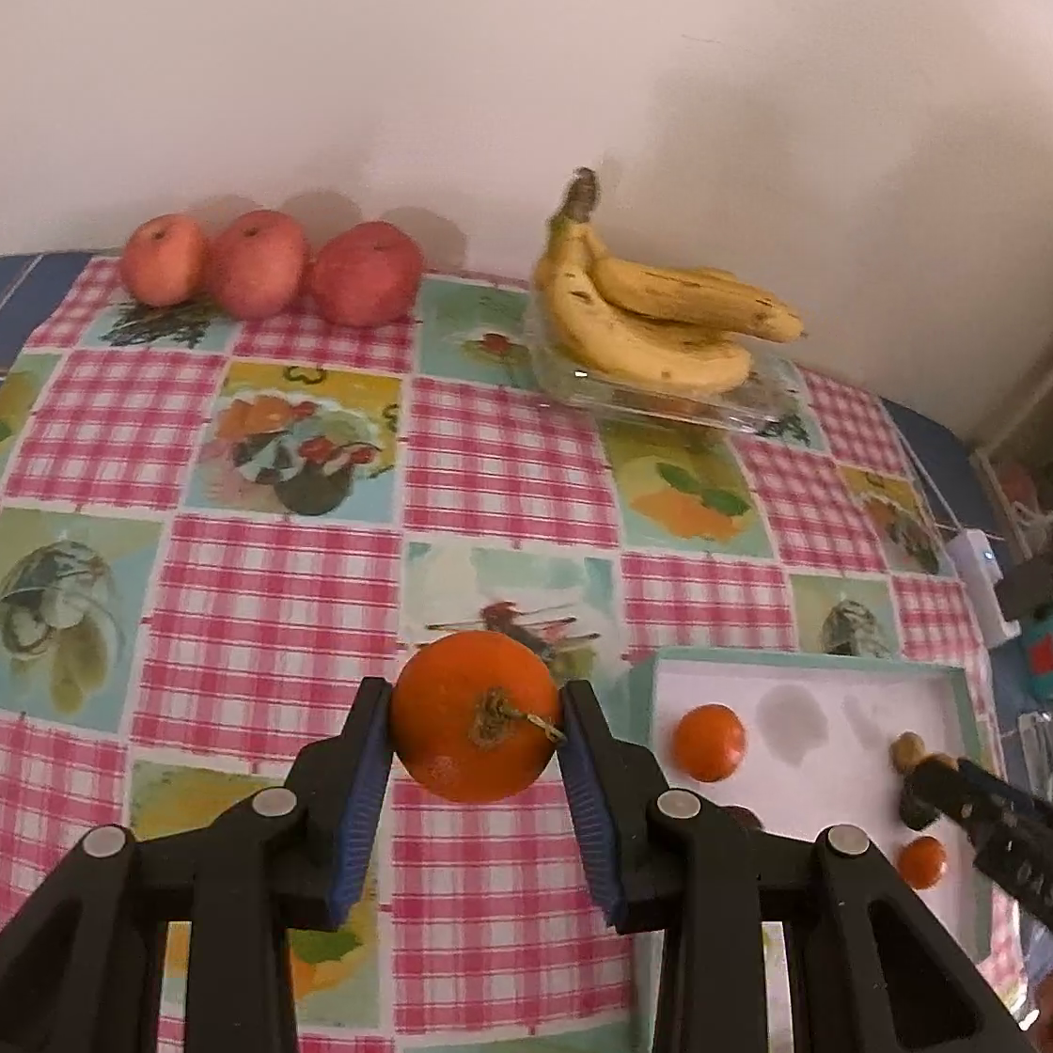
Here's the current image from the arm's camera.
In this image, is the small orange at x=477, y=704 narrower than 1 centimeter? No.
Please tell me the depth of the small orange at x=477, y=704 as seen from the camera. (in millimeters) 104
